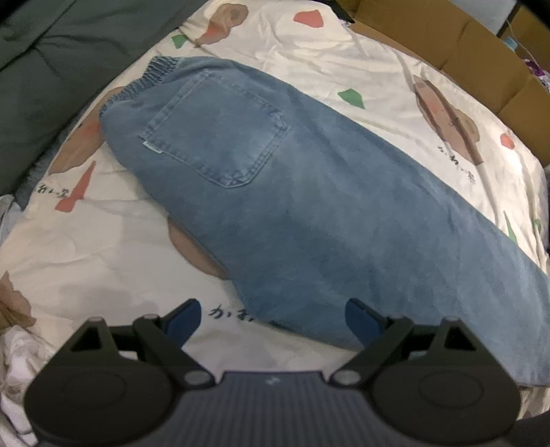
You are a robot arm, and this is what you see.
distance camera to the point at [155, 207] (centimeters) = 28.7
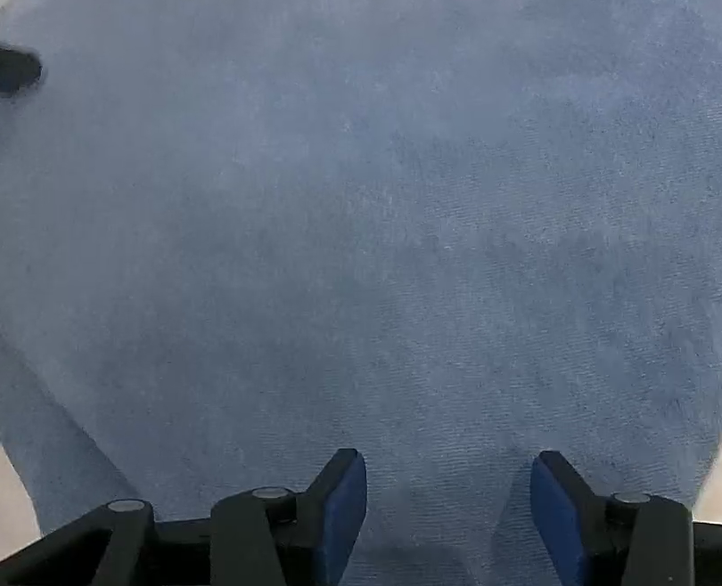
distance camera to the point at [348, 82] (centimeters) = 26.4
